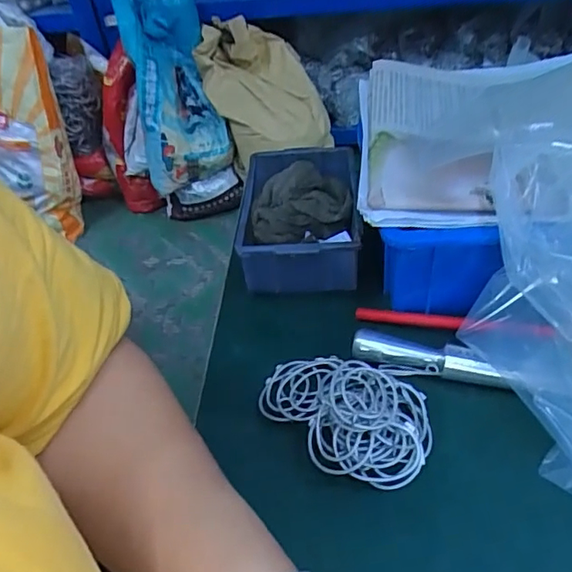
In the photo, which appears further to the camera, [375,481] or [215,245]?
[215,245]

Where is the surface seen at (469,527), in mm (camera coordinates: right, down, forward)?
(99, 130, 282)

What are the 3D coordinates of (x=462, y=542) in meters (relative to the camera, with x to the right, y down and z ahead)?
(0.093, 0.135, 0.276)

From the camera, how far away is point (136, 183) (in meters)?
1.859

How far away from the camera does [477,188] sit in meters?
0.335

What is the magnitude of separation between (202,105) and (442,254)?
151.9 centimetres

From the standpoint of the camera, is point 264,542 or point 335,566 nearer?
point 264,542

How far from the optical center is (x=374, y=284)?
15.84 inches

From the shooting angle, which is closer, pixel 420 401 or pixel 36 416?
pixel 36 416

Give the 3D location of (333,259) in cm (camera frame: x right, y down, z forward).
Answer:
(3.5, -2.0, 38.7)

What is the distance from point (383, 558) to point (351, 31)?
1719 mm

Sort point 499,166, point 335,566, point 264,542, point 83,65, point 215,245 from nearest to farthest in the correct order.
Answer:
point 264,542 < point 335,566 < point 499,166 < point 215,245 < point 83,65

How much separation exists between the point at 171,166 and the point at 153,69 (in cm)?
33.7

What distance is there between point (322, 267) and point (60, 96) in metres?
1.902

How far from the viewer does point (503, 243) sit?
0.324 meters

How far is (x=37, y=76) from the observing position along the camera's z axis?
1683 millimetres

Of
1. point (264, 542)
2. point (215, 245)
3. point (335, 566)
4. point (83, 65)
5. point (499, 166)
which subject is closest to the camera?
point (264, 542)

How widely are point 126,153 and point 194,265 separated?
544mm

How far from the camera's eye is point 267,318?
0.419 m

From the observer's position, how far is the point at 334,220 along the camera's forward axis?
1.407 feet

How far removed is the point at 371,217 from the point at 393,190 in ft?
0.080

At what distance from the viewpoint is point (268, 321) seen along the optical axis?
0.416 m

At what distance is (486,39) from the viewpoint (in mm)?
1624
